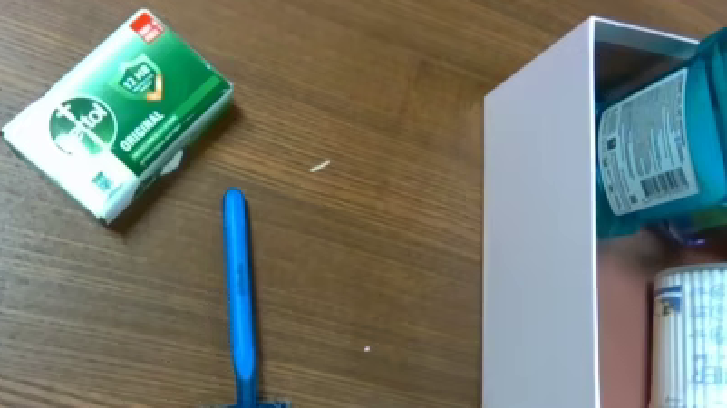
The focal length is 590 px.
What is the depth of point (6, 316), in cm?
25.9
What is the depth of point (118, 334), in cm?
27.1
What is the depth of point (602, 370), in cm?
34.4
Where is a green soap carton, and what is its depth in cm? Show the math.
Location: (106, 131)
Edge pixels: (53, 179), (197, 54)
Size in the image = sqrt((197 - 53)^2 + (179 - 54)^2) = 191 px
Real size: about 8.5 cm
Depth = focal length * real size / size in the image = 590 * 8.5 / 191 = 26.3 cm
